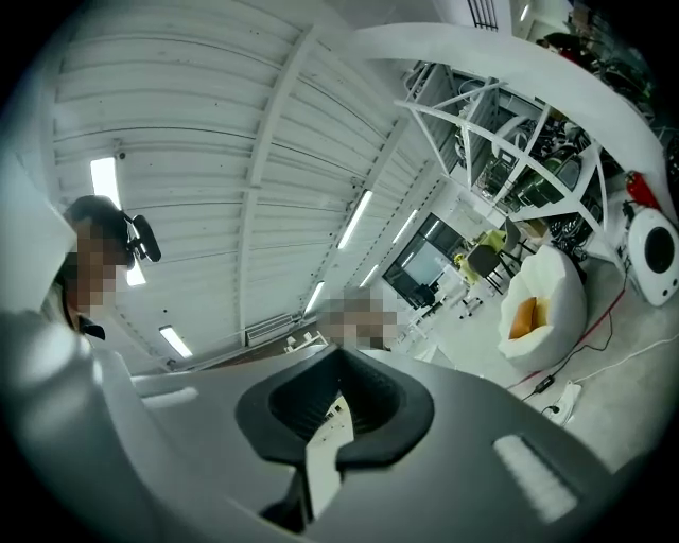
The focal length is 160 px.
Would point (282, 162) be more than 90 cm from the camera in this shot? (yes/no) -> Yes.
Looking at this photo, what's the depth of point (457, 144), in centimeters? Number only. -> 126.0
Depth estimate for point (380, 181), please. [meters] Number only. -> 3.032
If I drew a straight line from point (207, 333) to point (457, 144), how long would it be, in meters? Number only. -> 5.137
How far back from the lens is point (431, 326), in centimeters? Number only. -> 407.5
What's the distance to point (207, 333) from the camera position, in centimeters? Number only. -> 271.4
